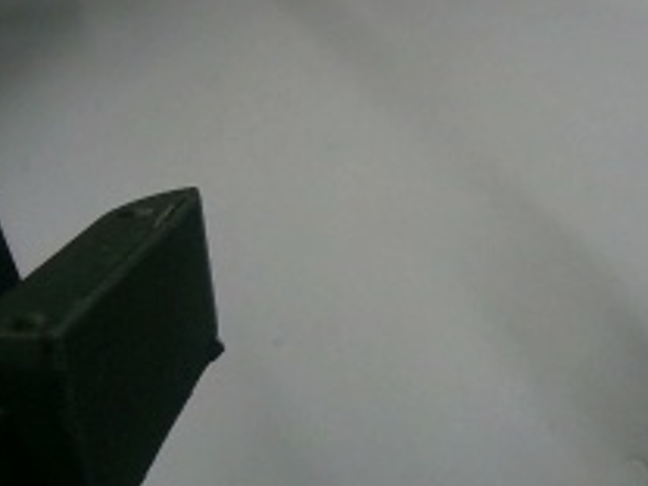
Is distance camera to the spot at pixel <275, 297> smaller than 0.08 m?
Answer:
no
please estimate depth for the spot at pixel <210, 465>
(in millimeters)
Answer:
173
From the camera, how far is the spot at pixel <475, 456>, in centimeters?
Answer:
14.2
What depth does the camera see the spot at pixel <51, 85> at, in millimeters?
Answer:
294
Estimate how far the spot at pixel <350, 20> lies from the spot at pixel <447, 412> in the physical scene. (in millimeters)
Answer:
140
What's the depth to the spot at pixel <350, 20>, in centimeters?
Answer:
23.0
